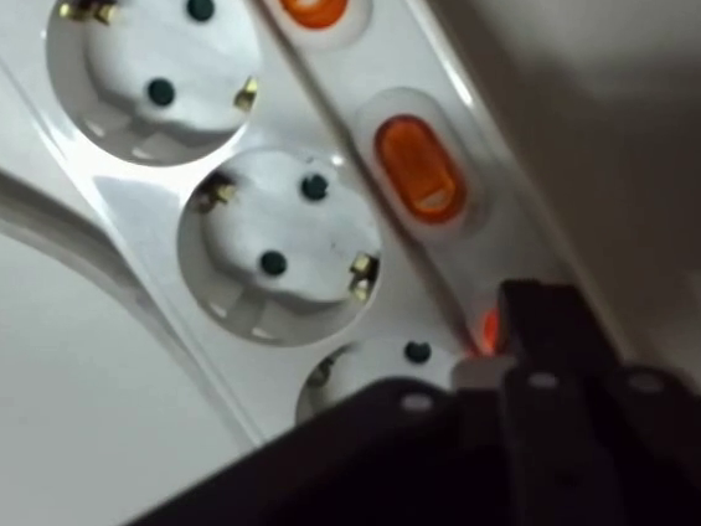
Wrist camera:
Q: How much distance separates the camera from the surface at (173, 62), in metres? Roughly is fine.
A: 0.18 metres
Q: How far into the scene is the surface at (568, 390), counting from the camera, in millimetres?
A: 126 millimetres
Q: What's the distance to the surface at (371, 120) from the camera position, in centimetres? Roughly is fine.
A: 17 centimetres
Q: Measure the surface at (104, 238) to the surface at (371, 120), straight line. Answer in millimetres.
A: 83 millimetres
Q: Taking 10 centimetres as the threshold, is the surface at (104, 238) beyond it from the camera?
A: Yes
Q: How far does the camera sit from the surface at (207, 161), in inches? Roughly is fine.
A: 7 inches
